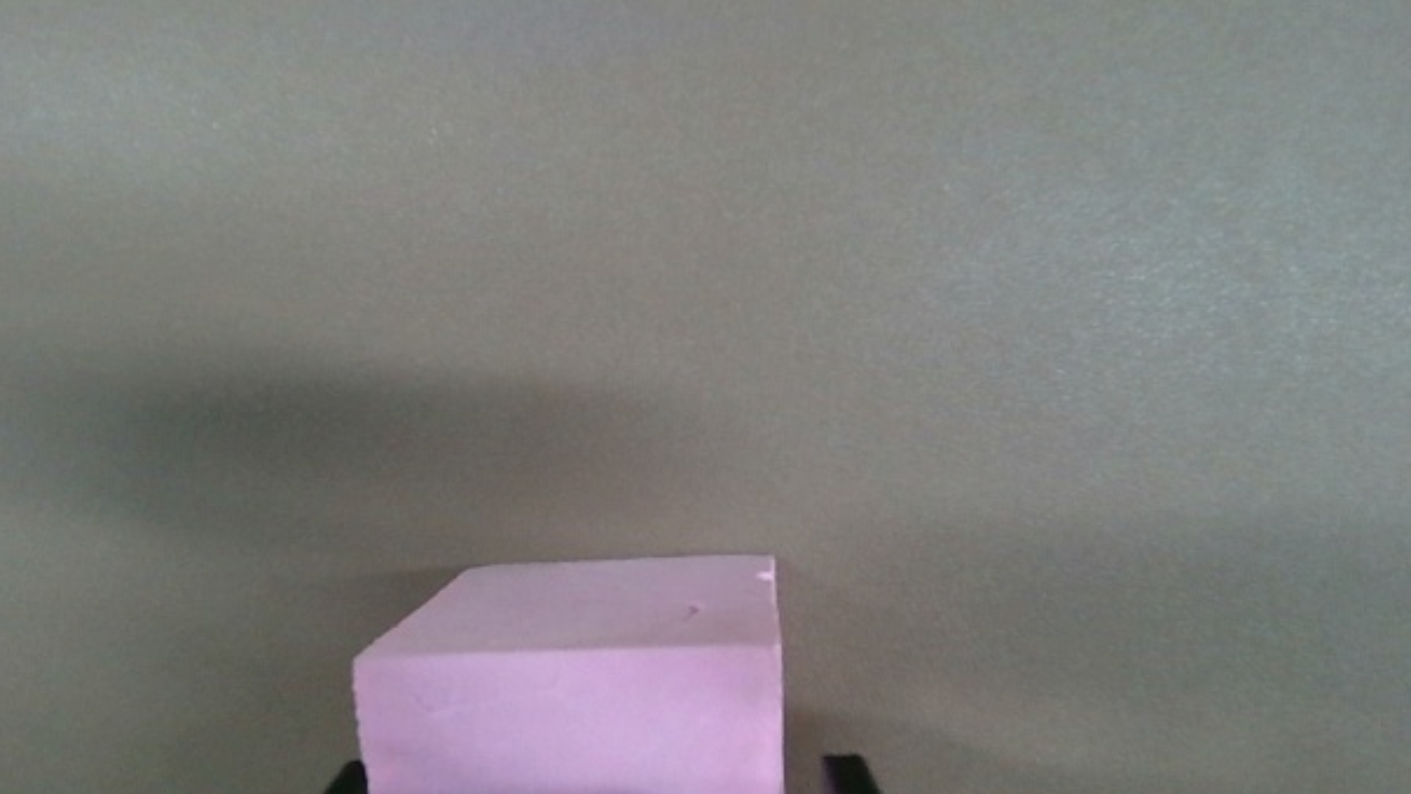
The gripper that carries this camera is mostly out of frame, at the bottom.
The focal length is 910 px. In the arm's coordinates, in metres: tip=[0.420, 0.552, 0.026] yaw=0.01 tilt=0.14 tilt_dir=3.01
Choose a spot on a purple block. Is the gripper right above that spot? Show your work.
Purple block: at (581, 757)
Where the gripper would land: (608, 783)
Offset right in the image ≈ 0.003 m
Offset up in the image ≈ 0.019 m
Image right, in the arm's axes = (cos(yaw), sin(yaw)) = (cos(0.01), sin(0.01)) = (1.000, 0.010)
Image up, in the arm's axes = (-sin(yaw), cos(yaw)) = (-0.010, 1.000)
Move = offset right * image right + offset up * image up = 0.003 * (1.000, 0.010) + 0.019 * (-0.010, 1.000) = (0.003, 0.019) m
Goal = tip + move = (0.420, 0.552) + (0.003, 0.019) = (0.423, 0.571) m
Distance to move = sqrt(0.003^2 + 0.019^2) = 0.019 m
Lined up (within 0.02 m)? 0.019 < 0.02, so yes
